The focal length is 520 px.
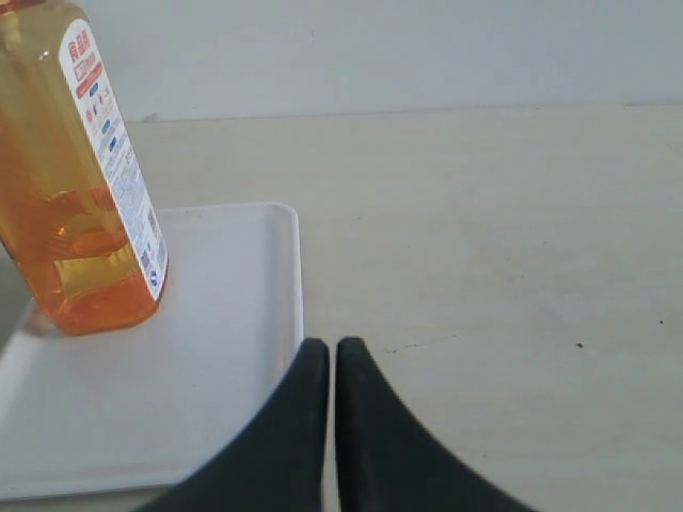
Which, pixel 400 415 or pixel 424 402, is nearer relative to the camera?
pixel 400 415

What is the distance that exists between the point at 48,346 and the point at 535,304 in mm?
340

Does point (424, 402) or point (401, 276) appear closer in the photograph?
point (424, 402)

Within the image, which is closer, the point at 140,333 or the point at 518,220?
the point at 140,333

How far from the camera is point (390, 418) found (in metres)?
0.082

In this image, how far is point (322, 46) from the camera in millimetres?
618

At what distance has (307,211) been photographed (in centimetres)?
48.8

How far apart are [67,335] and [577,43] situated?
1.996 feet

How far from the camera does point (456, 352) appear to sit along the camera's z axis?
13.61 inches

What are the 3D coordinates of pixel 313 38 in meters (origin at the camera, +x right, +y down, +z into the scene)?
(-0.031, -0.227, 0.612)

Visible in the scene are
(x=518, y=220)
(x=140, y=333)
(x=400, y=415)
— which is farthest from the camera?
(x=518, y=220)

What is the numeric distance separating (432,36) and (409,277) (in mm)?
338

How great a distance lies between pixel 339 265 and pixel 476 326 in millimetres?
118

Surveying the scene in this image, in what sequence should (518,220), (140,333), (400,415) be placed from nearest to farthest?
(400,415) < (140,333) < (518,220)

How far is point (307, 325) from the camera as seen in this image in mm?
370

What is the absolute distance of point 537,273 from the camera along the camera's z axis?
40.7cm

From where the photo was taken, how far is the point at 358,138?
2.006ft

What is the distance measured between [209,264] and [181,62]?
313 millimetres

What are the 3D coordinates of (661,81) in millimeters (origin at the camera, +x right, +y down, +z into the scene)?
(395, -188, 653)

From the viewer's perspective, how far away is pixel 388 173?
0.542 m

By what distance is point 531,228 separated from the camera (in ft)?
1.493

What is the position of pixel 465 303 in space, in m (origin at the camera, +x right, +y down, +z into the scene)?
(0.092, 0.050, 0.383)

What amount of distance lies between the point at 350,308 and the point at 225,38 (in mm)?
388
